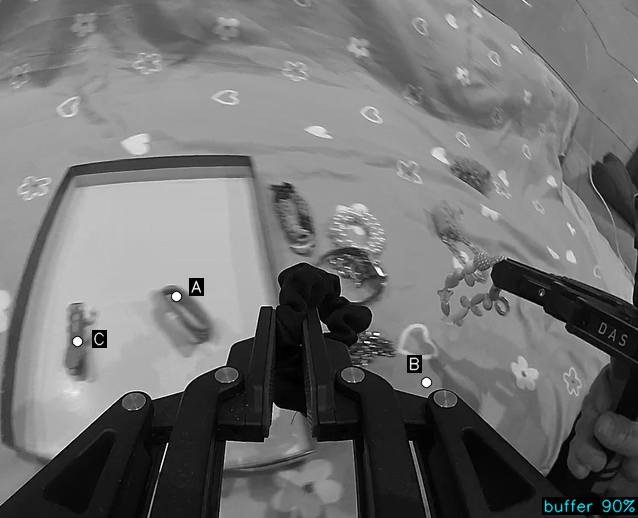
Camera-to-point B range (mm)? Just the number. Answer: 225
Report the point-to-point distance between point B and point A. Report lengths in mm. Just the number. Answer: 210
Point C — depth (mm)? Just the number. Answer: 161
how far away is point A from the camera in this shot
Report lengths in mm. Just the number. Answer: 210
